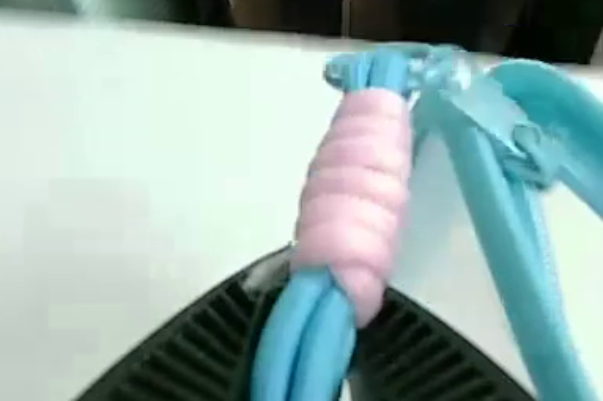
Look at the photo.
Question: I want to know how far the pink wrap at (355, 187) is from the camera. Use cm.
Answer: ~12.0 centimeters

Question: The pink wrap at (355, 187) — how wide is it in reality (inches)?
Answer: ~0.7 inches

